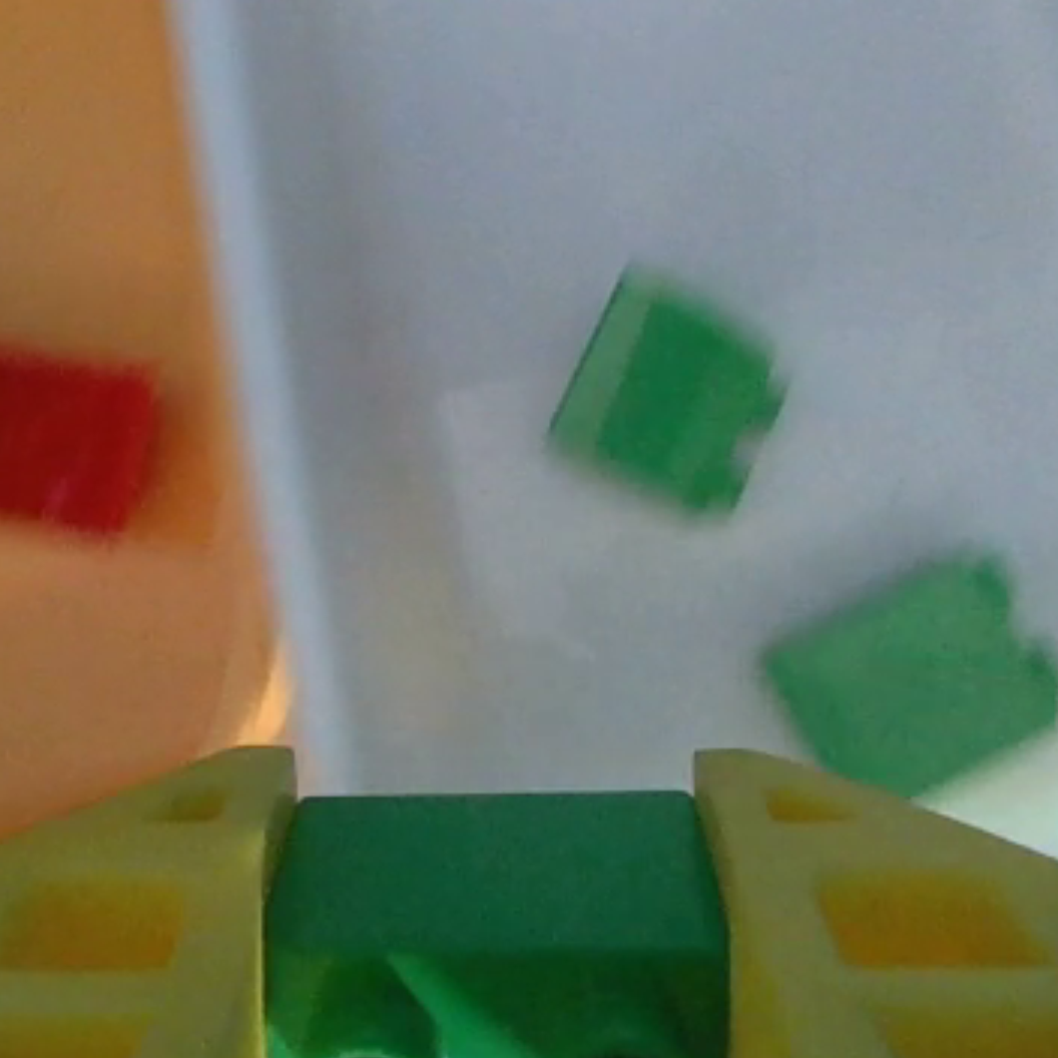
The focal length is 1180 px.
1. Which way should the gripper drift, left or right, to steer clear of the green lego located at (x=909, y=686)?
Left
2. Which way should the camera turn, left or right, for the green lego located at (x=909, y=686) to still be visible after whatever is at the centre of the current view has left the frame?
Right
